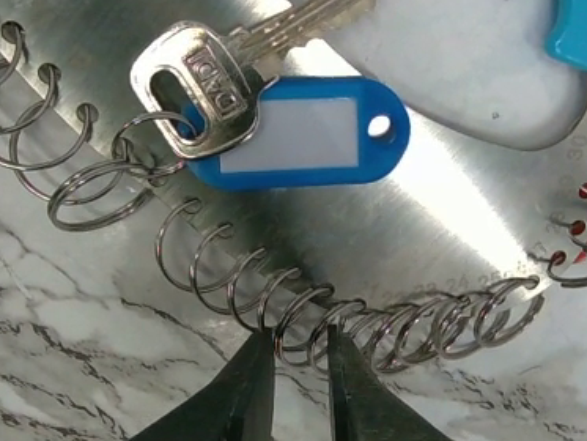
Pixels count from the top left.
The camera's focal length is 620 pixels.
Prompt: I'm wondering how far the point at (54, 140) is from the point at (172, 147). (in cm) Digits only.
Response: 2.8

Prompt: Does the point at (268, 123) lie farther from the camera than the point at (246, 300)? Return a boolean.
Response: false

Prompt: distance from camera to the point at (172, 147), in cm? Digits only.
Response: 12.7

